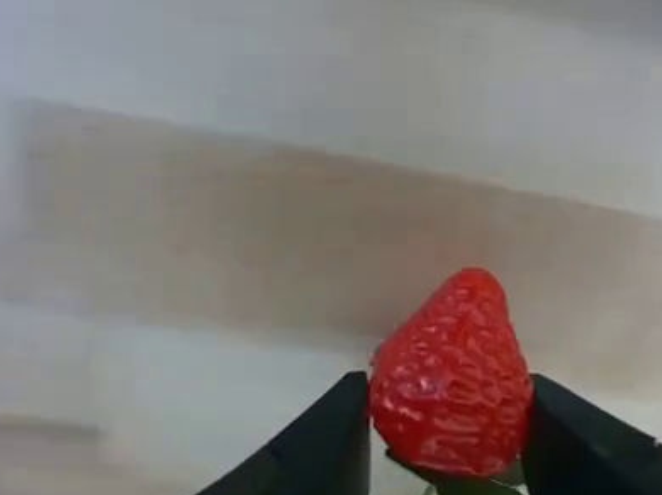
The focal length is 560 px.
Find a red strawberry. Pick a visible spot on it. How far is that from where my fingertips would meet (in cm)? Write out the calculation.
Where the fingertips would meet: at (458, 398), depth ≈ 10.9 cm
Red strawberry: at (452, 395), depth ≈ 9.1 cm
Forward = object depth − fingertip depth = 9.1 − 10.9 = -1.8 cm
Right of the fingertips ≈ -0.3 cm
Down from the fingertips ≈ -0.3 cm
Total distance = √(forward² + right² + down²) = √((-1.8)² + (-0.3)² + (-0.3)²) = 1.8 cm
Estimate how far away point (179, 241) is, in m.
0.114
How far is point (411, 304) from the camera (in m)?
0.122
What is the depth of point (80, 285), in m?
0.118
